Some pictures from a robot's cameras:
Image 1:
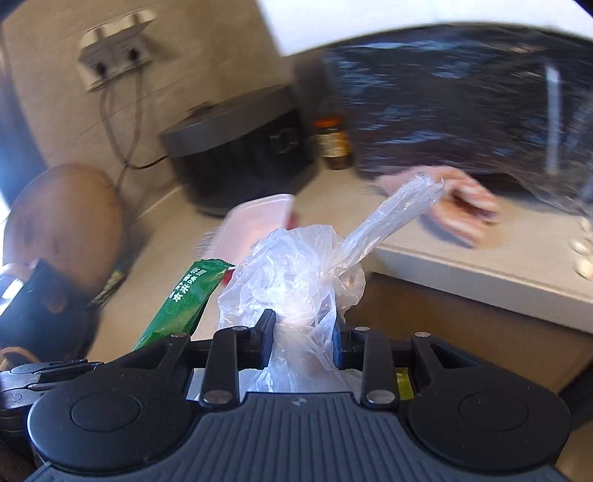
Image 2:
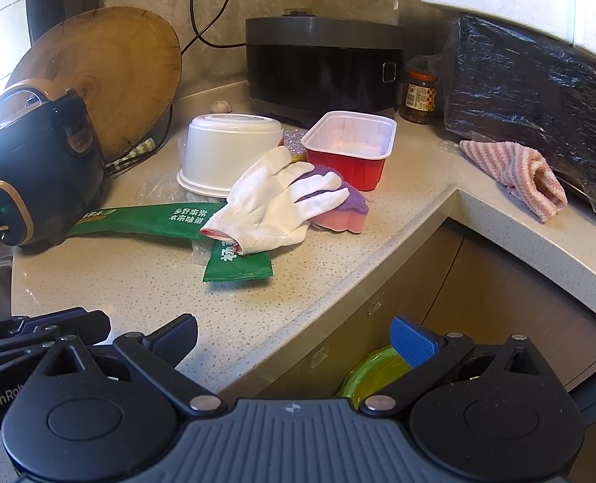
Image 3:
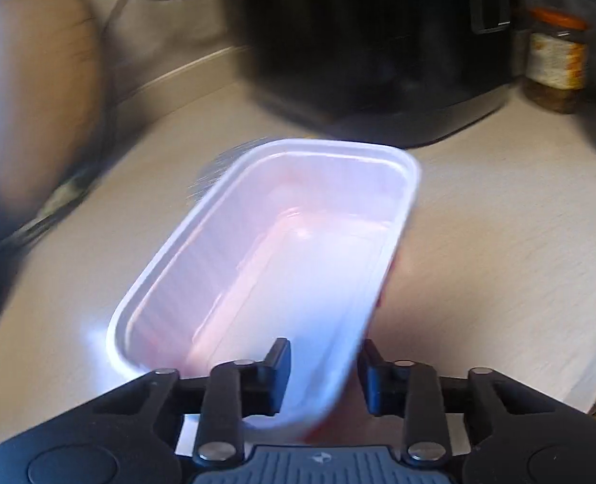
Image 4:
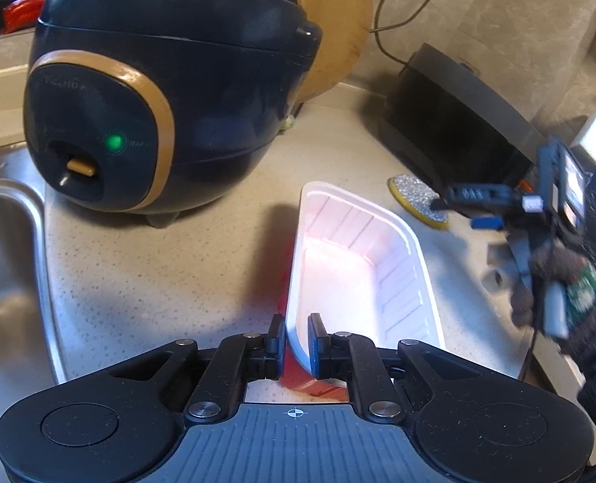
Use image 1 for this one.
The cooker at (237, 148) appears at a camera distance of 18.3 inches.
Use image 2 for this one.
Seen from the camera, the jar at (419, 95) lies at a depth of 22.2 inches.
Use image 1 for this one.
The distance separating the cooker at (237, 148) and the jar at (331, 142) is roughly 8.7 inches.
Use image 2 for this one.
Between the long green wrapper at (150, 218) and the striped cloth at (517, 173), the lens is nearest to the long green wrapper.
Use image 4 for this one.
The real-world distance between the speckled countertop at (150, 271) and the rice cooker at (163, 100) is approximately 5.1 inches.
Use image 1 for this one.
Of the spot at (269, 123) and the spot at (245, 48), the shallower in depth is the spot at (269, 123).
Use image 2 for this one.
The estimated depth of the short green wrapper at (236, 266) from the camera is 9.9 inches.
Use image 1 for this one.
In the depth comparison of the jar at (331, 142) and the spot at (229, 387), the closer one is the spot at (229, 387).
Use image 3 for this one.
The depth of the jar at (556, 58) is 10.6 inches.
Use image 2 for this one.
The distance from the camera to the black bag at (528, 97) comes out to 13.3 inches.
